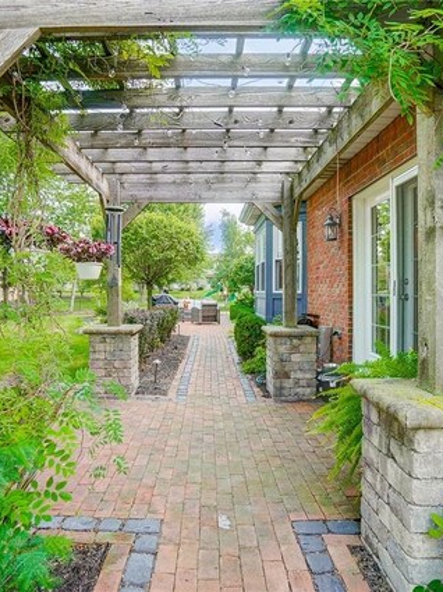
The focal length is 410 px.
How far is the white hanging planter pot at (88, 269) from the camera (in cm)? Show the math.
Edges: (75, 268), (102, 268)
Actual size ≈ 31.8 cm
Size in pixels = 102 − 75 = 27 px
Depth = focal length × actual size / size in pixels = 410 × 31.8 / 27 = 482.9 cm
